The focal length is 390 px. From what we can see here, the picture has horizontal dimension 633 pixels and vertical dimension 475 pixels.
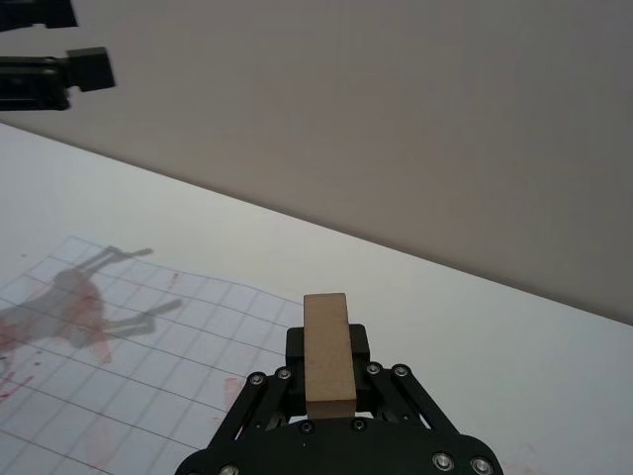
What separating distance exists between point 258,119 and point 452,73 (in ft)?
0.650

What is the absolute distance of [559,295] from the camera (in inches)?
14.75

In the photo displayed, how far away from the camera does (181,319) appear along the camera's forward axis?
1.085ft

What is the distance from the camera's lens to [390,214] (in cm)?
40.6

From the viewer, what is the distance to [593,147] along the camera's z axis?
0.295 meters

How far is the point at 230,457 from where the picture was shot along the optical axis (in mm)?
100

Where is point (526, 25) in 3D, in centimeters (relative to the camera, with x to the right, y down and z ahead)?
(14.9, -15.0, 27.2)

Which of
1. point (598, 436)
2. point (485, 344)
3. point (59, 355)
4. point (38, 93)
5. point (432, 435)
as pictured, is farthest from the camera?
point (485, 344)

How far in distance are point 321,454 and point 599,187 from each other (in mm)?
322

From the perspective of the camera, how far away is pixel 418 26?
30.1cm

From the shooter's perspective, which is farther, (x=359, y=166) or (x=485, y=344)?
(x=359, y=166)

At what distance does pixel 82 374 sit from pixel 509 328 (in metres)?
0.351

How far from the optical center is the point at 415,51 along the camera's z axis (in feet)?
1.022

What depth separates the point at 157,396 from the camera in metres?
0.274

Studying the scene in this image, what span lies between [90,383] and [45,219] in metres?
0.235

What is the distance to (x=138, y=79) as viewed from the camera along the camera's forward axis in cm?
45.1

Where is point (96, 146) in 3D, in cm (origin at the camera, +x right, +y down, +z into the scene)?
(-31.2, -13.0, 55.2)

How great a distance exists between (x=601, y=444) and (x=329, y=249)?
0.879 feet

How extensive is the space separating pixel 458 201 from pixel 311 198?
0.517 ft

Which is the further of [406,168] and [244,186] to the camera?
[244,186]

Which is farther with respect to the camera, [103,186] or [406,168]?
[103,186]

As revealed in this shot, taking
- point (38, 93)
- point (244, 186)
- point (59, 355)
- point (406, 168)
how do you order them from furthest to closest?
point (244, 186) > point (406, 168) > point (59, 355) > point (38, 93)

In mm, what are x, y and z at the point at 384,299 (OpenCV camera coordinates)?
(65, 57, 363)
